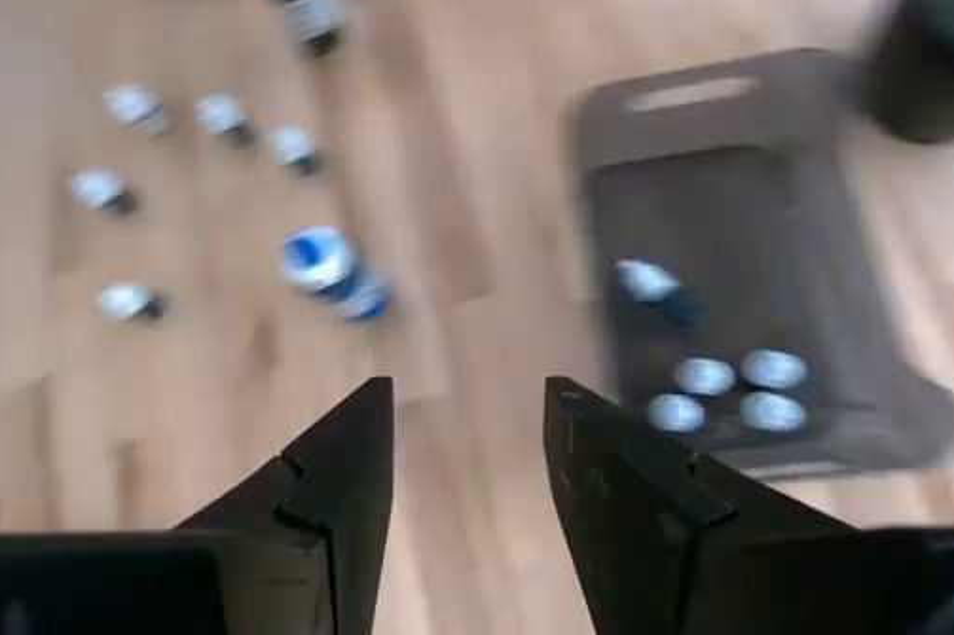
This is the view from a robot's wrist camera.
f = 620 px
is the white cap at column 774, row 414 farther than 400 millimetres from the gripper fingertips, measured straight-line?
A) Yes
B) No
B
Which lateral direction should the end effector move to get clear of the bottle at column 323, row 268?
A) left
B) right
B
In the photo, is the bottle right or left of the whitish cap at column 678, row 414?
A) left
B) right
A
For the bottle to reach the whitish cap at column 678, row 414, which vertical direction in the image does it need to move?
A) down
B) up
A
